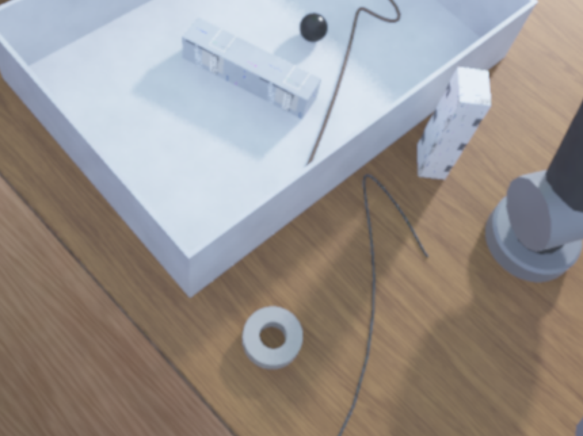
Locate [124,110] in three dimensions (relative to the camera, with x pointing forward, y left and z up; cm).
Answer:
(94.0, 22.2, 14.3)

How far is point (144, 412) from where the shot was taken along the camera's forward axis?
162.9 cm

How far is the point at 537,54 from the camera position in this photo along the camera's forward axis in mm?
1072

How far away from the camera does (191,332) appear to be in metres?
0.823

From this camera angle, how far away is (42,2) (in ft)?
2.893

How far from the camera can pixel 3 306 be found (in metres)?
1.695

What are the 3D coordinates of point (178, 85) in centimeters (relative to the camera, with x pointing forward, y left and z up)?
(96.7, 15.5, 18.1)

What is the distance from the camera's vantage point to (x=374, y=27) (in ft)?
3.459

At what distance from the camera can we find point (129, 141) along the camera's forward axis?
920 mm

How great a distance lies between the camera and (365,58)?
1.026 meters

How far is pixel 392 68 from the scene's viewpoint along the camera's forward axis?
102.4 cm

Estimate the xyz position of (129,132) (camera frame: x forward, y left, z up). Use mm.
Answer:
(926, 212, 113)

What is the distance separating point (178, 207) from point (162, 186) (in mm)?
37

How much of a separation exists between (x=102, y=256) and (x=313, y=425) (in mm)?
314

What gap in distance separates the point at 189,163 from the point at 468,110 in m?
0.356
